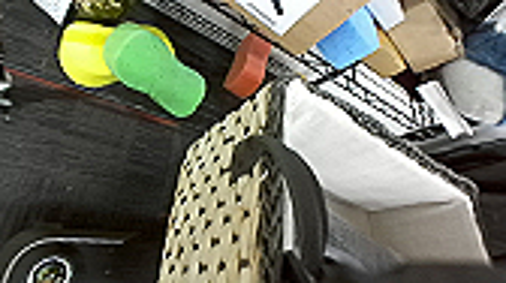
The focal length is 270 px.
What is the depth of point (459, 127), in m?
0.590
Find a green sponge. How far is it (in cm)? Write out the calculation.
Position in the image: (143, 64)
Endpoints: (113, 34), (194, 109)
Apparent span = √((194 − 113)² + (109 − 34)²) = 110 px
Physical span ≈ 22.8 cm
Distance = focal length × physical span ÷ apparent span = 270 × 22.8 ÷ 110 = 56.0 cm
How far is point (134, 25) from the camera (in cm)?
51.3
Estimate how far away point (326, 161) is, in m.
0.351
